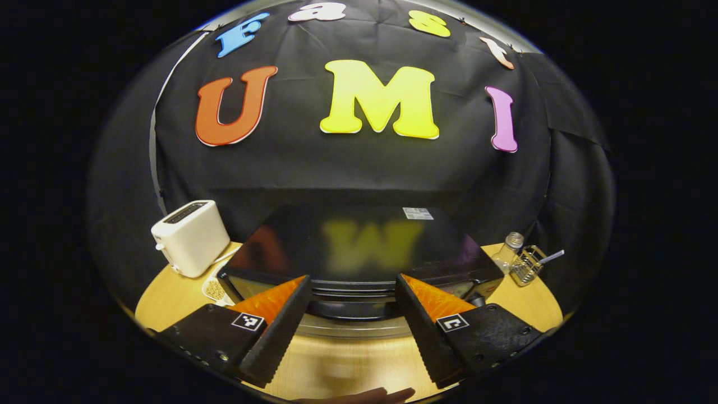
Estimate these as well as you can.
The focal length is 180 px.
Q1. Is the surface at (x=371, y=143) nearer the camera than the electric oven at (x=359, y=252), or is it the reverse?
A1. The electric oven at (x=359, y=252) is closest.

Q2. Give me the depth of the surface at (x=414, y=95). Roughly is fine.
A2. I'd say 0.38 meters.

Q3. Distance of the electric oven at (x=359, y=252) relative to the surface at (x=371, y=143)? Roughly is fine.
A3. roughly 0.35 meters

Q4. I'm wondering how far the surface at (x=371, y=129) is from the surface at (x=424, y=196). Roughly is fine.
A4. Straight line: 0.25 meters.

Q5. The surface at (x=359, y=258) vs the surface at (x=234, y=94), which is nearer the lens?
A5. Going with the surface at (x=359, y=258).

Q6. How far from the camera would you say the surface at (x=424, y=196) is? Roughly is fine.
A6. Its depth is about 0.48 meters.

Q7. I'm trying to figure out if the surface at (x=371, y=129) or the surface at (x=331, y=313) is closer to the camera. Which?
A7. The closer one is the surface at (x=331, y=313).

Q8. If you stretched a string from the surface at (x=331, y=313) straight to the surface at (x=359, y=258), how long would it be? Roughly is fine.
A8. It comes to 0.07 meters.

